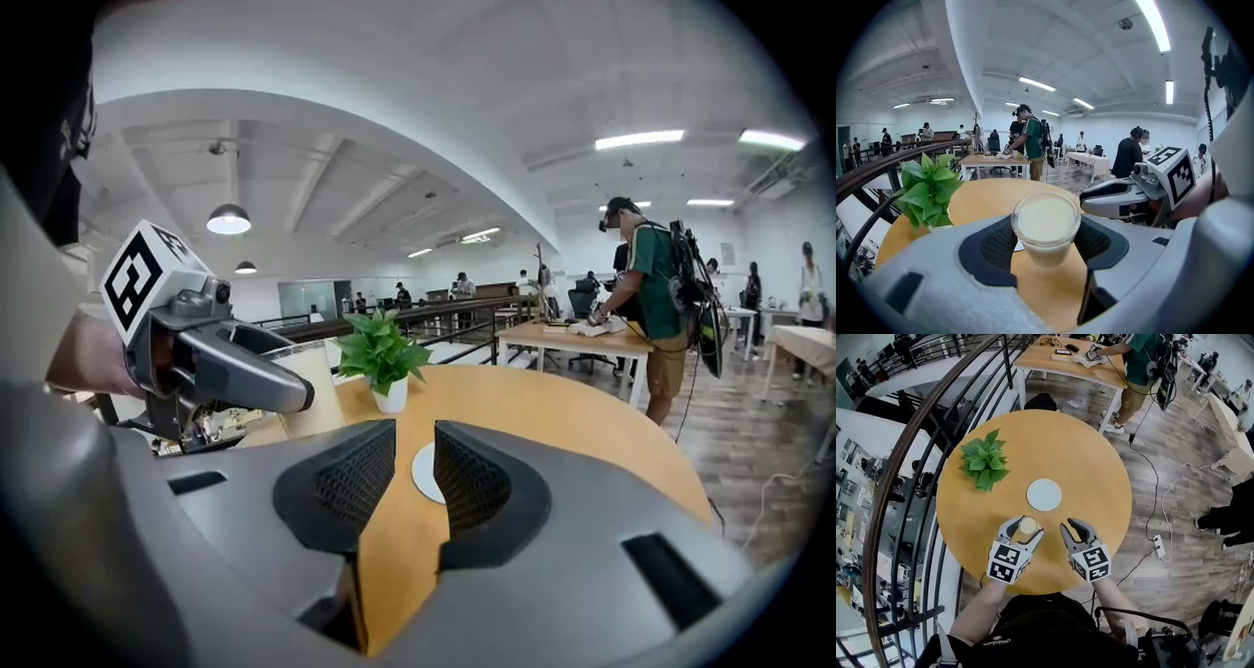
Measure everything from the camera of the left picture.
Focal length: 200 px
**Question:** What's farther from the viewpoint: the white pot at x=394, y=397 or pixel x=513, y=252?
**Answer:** pixel x=513, y=252

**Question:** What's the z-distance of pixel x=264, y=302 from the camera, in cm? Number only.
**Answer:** 504.8

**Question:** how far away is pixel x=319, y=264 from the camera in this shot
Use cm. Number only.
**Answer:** 601.7

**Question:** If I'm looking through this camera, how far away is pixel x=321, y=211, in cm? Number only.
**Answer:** 442.7

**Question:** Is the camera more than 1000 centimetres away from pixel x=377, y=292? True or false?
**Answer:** False

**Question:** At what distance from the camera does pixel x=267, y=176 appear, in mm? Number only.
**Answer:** 2671

